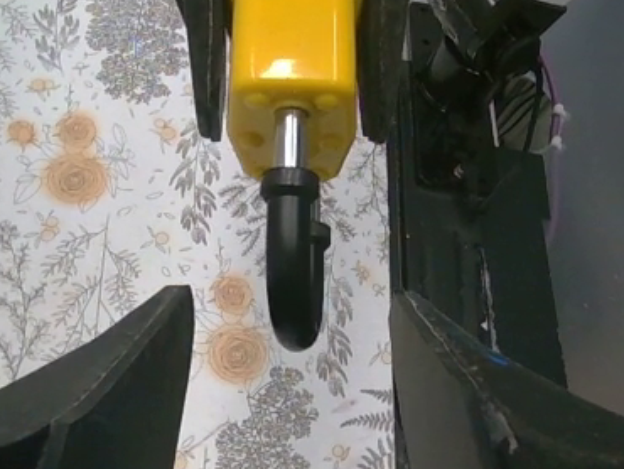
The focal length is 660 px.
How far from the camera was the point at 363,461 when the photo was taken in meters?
0.43

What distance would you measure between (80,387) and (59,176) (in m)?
0.41

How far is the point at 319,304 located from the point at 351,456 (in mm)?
335

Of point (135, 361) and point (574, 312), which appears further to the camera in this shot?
point (574, 312)

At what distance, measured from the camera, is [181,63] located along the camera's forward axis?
537 millimetres

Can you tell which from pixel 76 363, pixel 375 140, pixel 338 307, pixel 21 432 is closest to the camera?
pixel 21 432

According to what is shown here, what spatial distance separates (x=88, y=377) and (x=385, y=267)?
1.347 ft

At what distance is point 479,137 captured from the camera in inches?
22.06

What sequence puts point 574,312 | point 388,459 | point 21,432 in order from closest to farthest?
point 21,432, point 388,459, point 574,312

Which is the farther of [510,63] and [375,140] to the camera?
[510,63]

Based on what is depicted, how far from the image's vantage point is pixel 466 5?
0.47 m

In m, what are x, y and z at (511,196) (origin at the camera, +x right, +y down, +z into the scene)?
(0.164, -0.031, 0.547)

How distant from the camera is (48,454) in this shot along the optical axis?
0.221 ft

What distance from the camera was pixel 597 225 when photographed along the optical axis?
55.7 cm

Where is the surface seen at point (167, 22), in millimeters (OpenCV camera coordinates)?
(-122, -179, 552)

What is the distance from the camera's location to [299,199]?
11.5 cm

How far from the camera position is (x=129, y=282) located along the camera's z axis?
0.45 meters

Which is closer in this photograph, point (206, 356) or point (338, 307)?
point (206, 356)

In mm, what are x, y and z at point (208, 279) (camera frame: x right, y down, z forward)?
(-72, 31, 459)

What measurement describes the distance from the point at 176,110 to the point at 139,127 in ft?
0.11

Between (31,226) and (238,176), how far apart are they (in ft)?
0.50

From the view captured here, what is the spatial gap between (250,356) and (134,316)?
32.4cm

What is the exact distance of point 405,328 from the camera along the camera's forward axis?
135 millimetres
